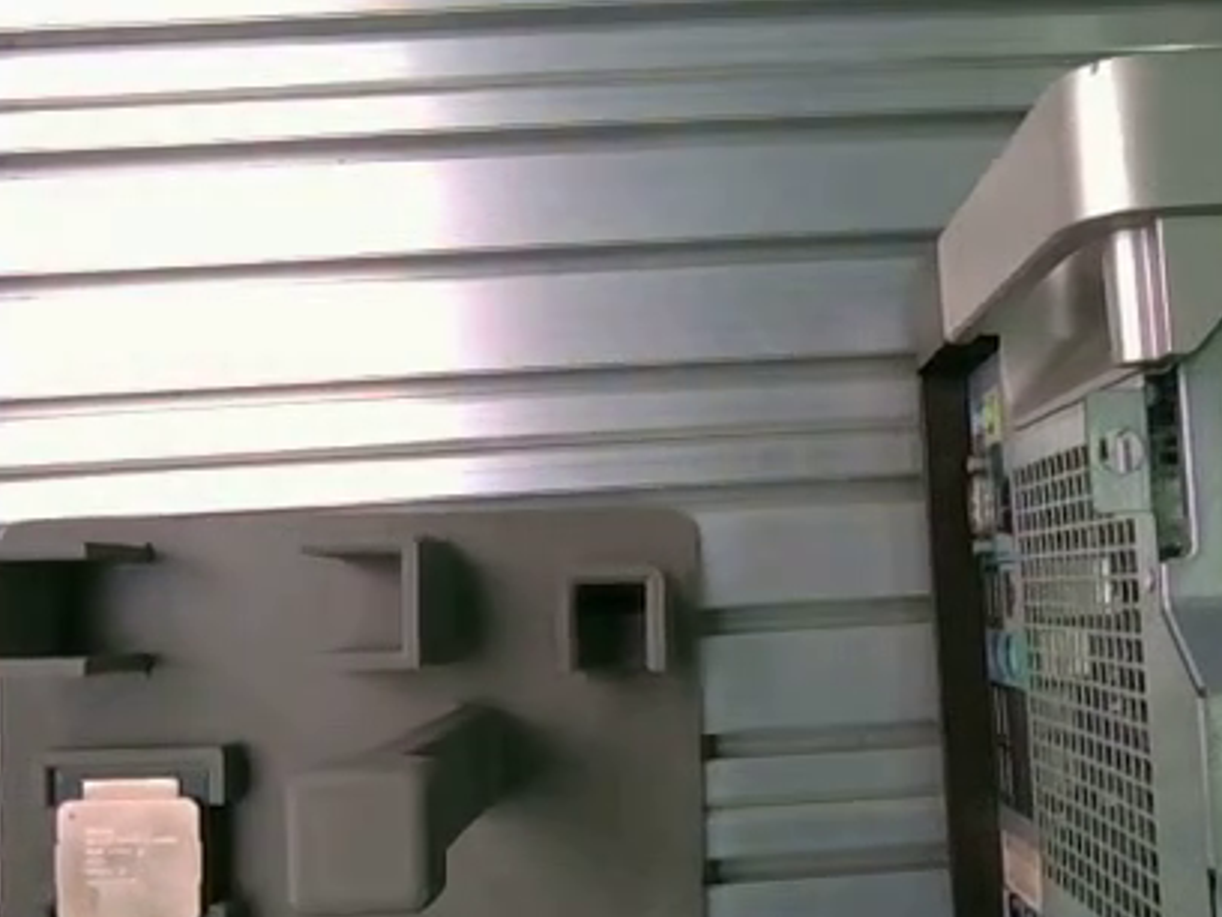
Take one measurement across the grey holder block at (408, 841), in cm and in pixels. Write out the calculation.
Actual size ~ 3.0 cm
Opposite edges: (371, 759), (434, 899)
Size in pixels = sqrt((434 - 371)**2 + (899 - 759)**2) = 154 px
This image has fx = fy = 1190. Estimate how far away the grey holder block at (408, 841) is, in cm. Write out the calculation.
Depth = focal length * actual size / size in pixels = 1190 * 3.0 / 154 = 23.2 cm
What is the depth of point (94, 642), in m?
0.370
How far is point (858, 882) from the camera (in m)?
0.381
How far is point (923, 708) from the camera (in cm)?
38.3
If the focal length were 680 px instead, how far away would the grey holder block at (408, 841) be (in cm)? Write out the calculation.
Depth = focal length * actual size / size in pixels = 680 * 3.0 / 154 = 13.2 cm
